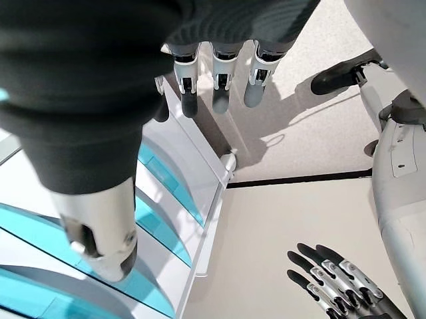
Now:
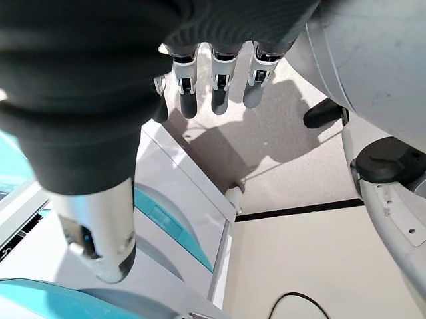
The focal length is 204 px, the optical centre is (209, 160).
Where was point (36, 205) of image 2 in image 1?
hidden
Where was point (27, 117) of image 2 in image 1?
on the gripper
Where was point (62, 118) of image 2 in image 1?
on the gripper
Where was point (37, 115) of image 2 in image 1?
on the gripper
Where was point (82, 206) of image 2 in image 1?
on the gripper
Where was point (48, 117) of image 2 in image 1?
on the gripper
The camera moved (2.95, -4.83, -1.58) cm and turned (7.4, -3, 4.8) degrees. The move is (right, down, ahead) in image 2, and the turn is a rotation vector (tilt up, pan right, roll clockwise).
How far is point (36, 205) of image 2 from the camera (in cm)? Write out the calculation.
In image 1: hidden, so can't triangulate
Estimated depth ≈ 36.0 cm
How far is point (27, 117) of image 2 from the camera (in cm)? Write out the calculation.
In image 1: it moves with the camera, so can't triangulate
Estimated depth ≈ 4.2 cm
